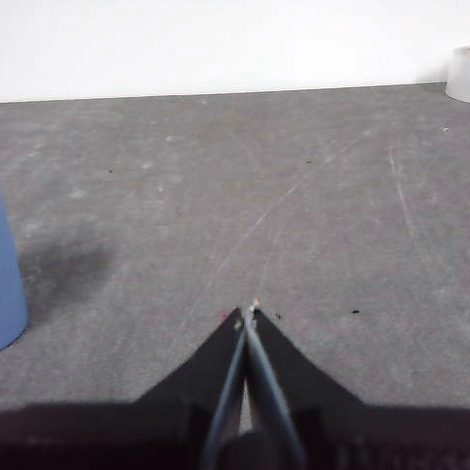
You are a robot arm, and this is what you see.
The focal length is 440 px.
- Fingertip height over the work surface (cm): 12
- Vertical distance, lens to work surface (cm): 21
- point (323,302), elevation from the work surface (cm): 0
